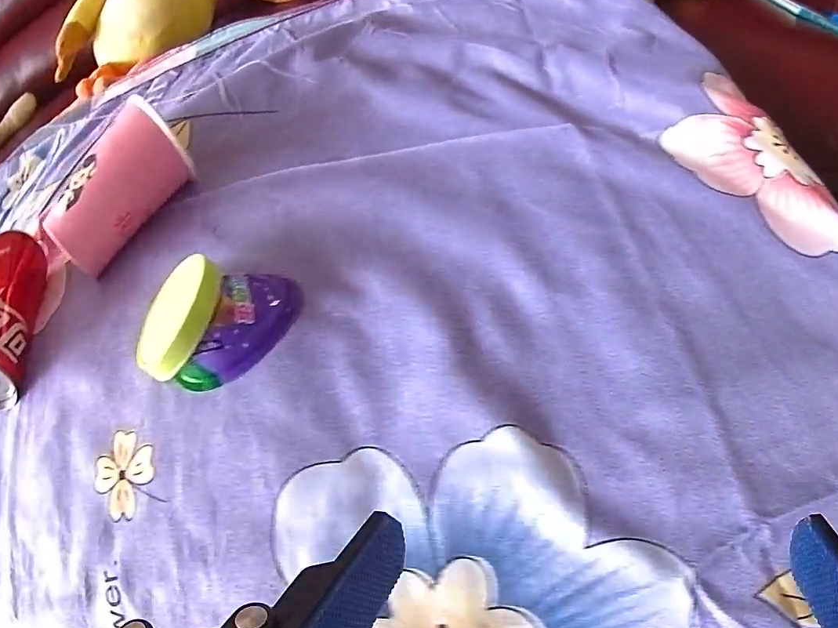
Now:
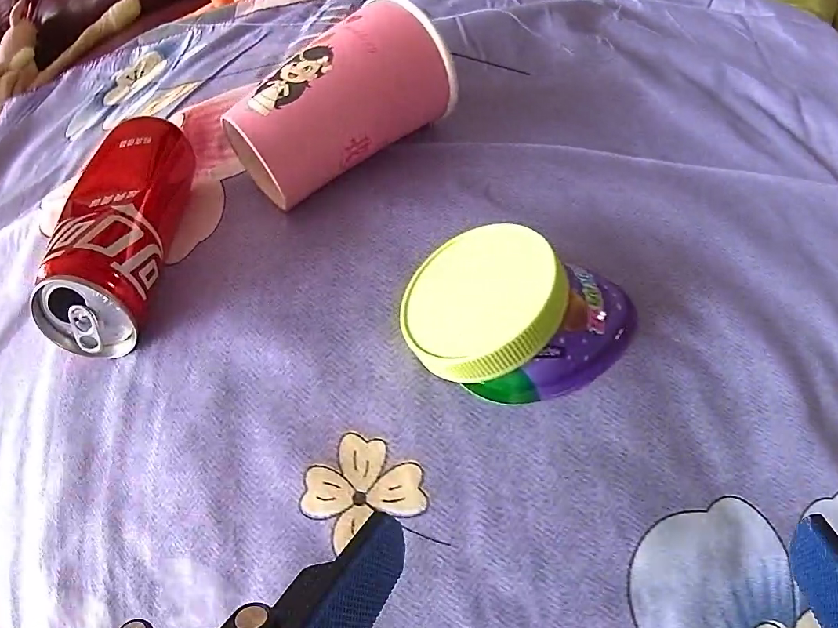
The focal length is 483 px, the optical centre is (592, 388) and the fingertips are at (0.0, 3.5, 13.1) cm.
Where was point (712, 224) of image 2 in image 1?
[395, 200]
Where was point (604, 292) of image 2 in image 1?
[253, 289]
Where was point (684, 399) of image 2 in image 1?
[332, 364]
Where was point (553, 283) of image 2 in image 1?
[197, 293]
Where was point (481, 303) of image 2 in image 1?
[167, 320]
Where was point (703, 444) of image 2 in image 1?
[346, 401]
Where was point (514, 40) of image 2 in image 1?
[266, 85]
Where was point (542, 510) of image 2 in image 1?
[217, 470]
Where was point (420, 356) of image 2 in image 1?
[143, 367]
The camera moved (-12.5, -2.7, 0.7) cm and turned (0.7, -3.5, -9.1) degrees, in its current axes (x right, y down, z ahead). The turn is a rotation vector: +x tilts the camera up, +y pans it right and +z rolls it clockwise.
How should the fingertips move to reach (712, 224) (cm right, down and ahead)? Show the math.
Match in image 1: (395, 200)
Lens distortion: too large to triangulate
Depth ≈ 21.1 cm
Right of the camera ≈ 5.6 cm
Down from the camera ≈ -7.6 cm
Offset = (right, down, depth) - fingertips = (5.6, -7.6, 21.1) - (0.0, 3.5, 13.1) = (5.6, -11.1, 8.0) cm
Between the fingers? no
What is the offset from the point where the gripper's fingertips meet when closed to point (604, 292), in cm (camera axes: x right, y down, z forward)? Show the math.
Match in image 1: (253, 289)
Lens distortion: too large to triangulate
Depth ≈ 16.3 cm
Right of the camera = (x - centre x) · depth / focal length = (604 - 592) · 16.3 / 483 = 0.4 cm
Down from the camera = (y - centre y) · depth / focal length = (292 - 388) · 16.3 / 483 = -3.2 cm
Offset = (right, down, depth) - fingertips = (0.4, -3.2, 16.3) - (0.0, 3.5, 13.1) = (0.4, -6.7, 3.2) cm
Between the fingers? no
